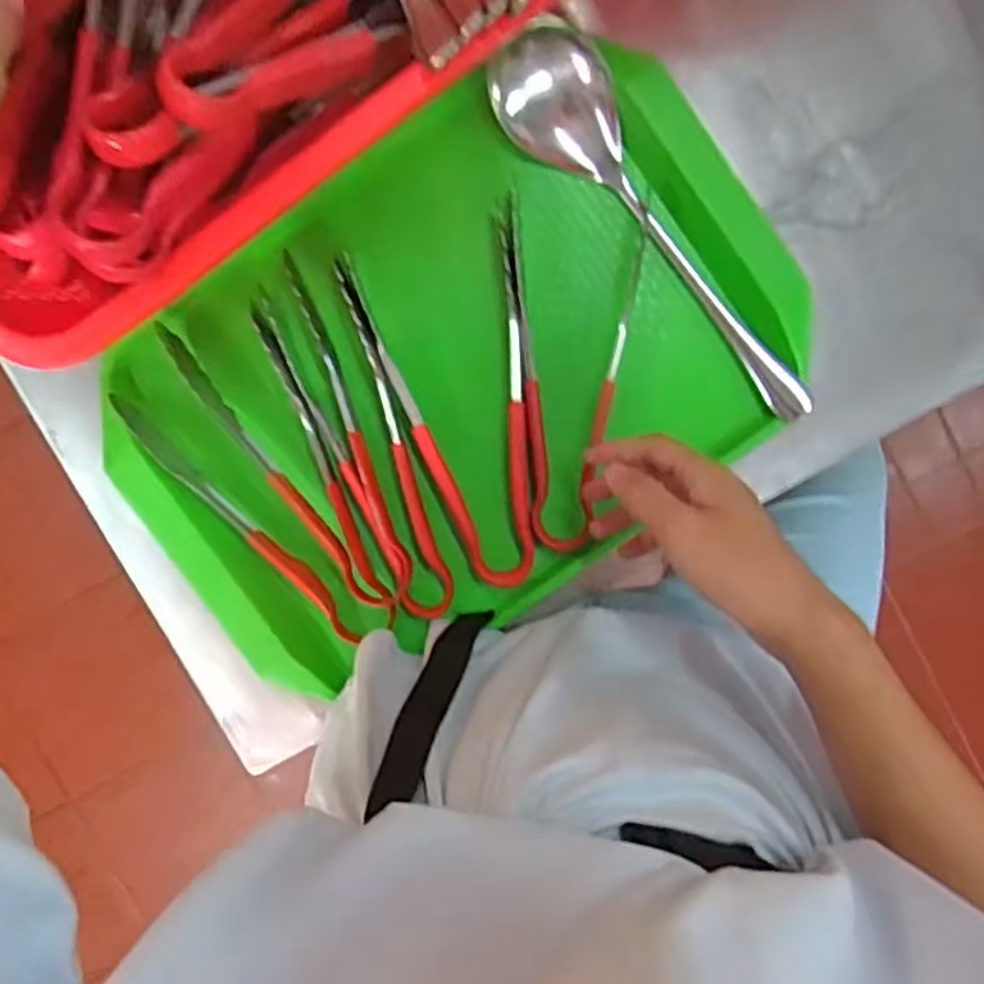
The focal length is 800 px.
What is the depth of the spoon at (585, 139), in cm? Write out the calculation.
Edges: (537, 24), (783, 420)
Physical span parallel to the image plane ~ 28.8 cm
Span in pixels = sqrt((783 - 537)**2 + (420 - 24)**2) = 466 px
Depth = focal length * physical span / span in pixels = 800 * 28.8 / 466 = 49.4 cm
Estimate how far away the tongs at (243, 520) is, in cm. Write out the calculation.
Edges: (158, 330), (367, 597)
Physical span parallel to the image plane ~ 22.2 cm
Span in pixels = sqrt((367 - 158)**2 + (597 - 330)**2) = 339 px
Depth = focal length * physical span / span in pixels = 800 * 22.2 / 339 = 52.4 cm
